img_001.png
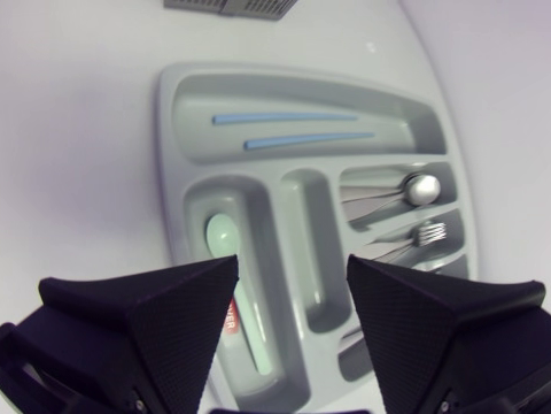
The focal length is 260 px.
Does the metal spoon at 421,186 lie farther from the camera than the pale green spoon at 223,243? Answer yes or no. yes
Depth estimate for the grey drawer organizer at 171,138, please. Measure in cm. 15.5 cm
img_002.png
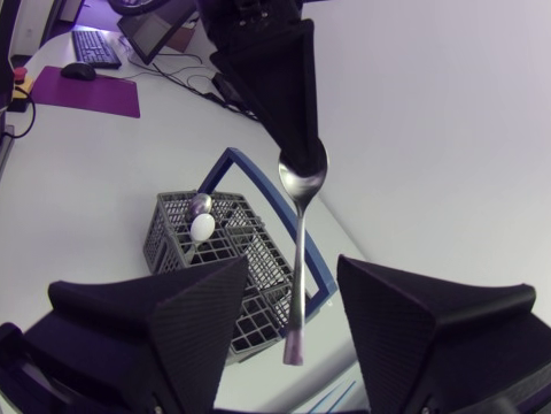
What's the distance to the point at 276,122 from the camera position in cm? 12.3 cm
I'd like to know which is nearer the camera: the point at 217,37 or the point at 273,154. the point at 217,37
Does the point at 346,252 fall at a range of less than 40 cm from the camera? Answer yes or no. no
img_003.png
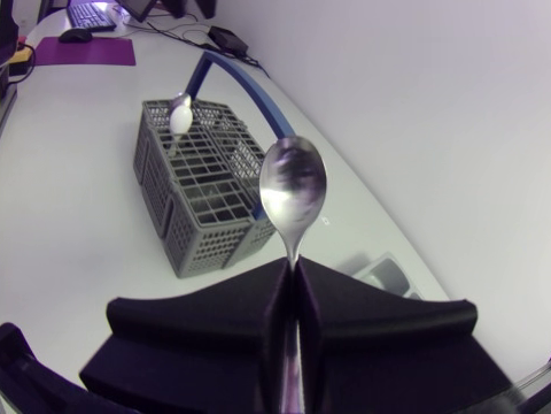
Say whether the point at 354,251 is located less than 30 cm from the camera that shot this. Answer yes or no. no
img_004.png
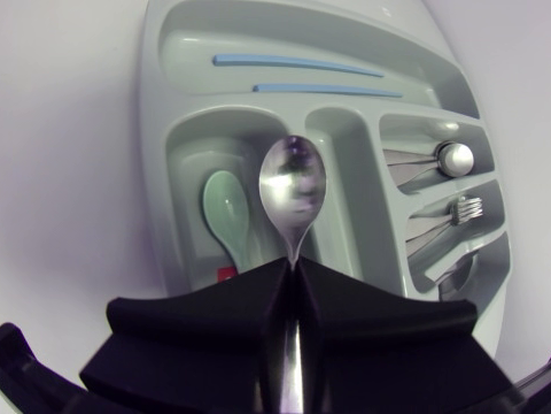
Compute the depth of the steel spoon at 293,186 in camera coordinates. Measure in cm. 10.2 cm
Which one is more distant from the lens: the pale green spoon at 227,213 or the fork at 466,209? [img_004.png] the fork
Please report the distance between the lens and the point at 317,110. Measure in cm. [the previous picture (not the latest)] 84.6 cm
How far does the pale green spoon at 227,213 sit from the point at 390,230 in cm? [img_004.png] 9.0 cm
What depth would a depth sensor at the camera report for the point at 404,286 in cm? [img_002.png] 6.6 cm
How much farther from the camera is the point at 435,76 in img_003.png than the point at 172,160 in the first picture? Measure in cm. 37.6 cm
